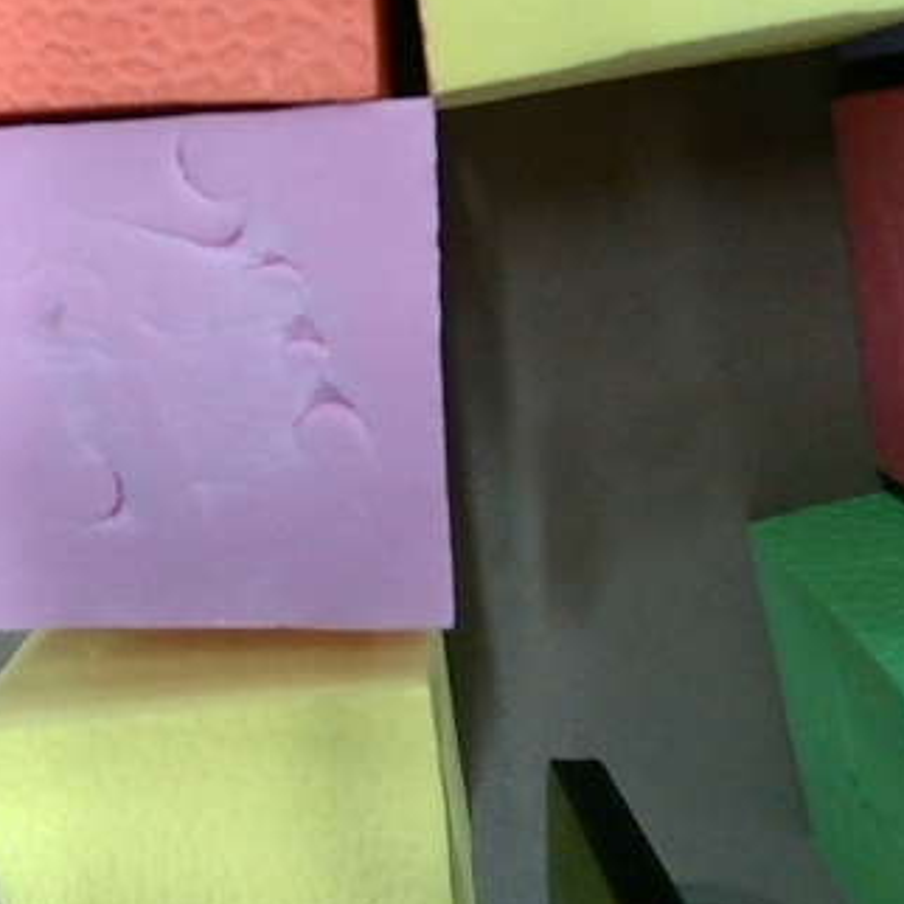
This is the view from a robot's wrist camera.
(1) From this vantage point, how far off is the pink block at pixel (175,318)? No need to be exact.
Solution: 120 mm
(2) In this wrist-cam shot, should you move up or down to point straight at the pink block at pixel (175,318)?
Solution: Up
